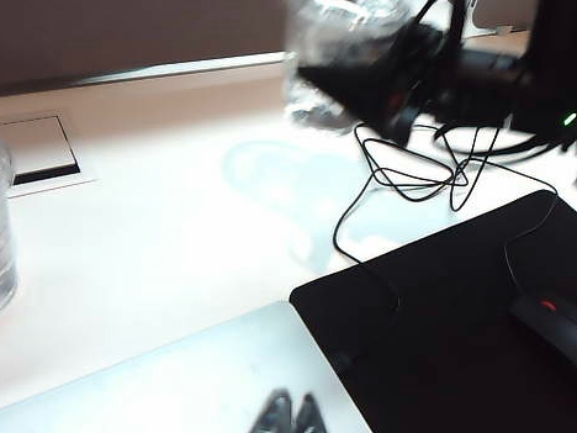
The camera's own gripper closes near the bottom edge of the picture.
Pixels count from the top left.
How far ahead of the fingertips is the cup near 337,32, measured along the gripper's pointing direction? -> Something like 32.3 cm.
